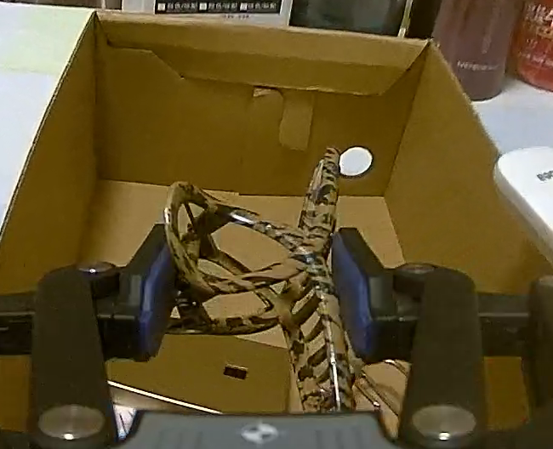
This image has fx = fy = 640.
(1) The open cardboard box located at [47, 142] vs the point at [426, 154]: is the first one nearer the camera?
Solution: Yep
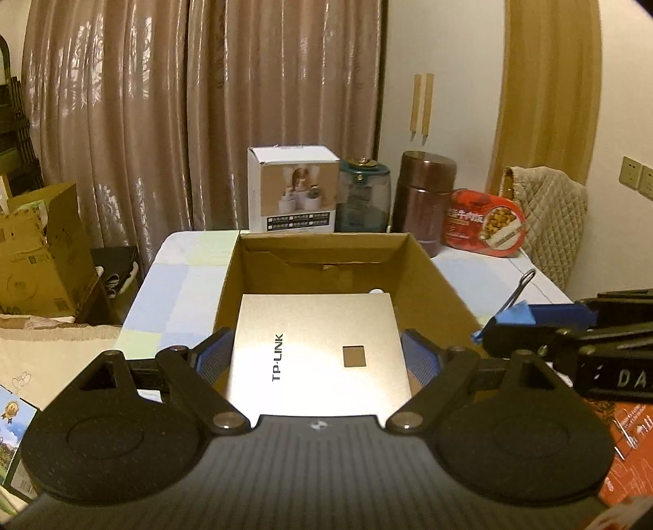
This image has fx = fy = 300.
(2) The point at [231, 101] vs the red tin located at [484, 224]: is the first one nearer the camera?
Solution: Nope
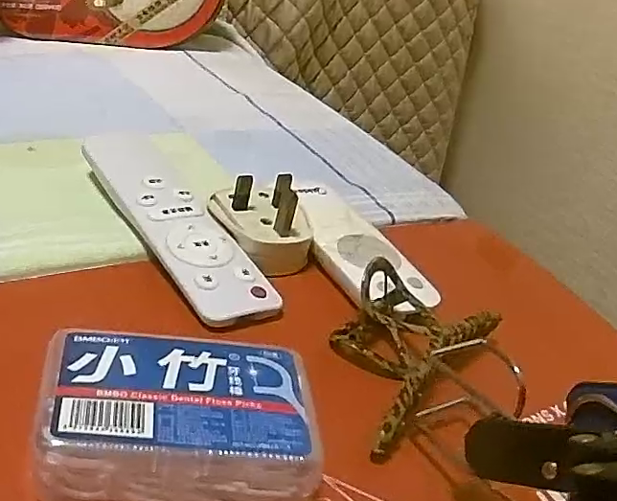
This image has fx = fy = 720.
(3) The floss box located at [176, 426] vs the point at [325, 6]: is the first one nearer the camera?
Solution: Yep
